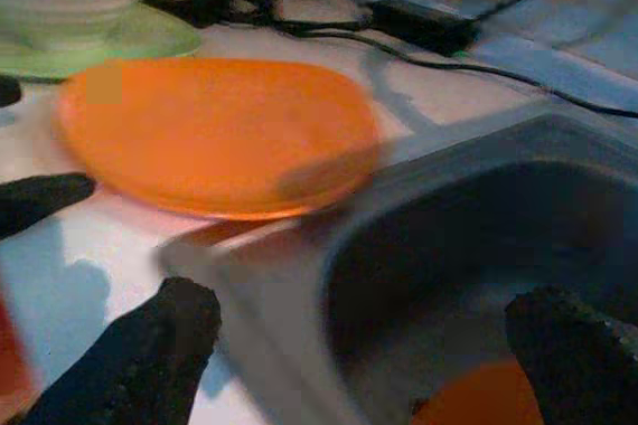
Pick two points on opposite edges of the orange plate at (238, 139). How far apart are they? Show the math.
True span ≈ 22.0 cm
Edge pixels: (63, 134), (378, 143)
Span in pixels = √((378 - 63)² + (143 - 134)²) = 315 px
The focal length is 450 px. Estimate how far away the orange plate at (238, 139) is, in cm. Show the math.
Distance from the camera = focal length × true span / span in pixels = 450 × 22.0 / 315 = 31.4 cm
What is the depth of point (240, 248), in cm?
26.1
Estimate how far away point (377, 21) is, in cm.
58.5
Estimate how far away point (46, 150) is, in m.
0.30
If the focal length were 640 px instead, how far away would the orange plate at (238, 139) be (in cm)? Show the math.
Distance from the camera = focal length × true span / span in pixels = 640 × 22.0 / 315 = 44.7 cm
